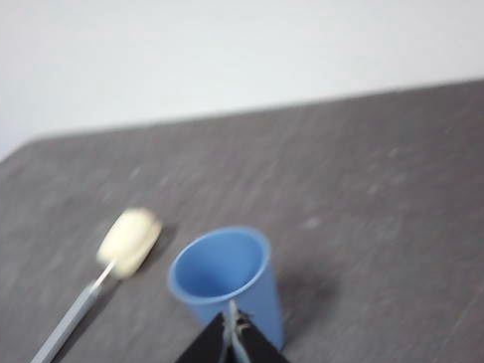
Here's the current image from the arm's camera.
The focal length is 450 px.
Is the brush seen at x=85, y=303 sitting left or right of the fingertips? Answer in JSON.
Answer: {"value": "left"}
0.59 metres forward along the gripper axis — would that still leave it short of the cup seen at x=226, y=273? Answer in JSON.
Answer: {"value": false}
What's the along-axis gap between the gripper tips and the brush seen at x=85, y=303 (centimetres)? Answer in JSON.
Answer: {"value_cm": 33.5}
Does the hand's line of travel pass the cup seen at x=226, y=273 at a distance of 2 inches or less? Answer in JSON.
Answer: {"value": false}
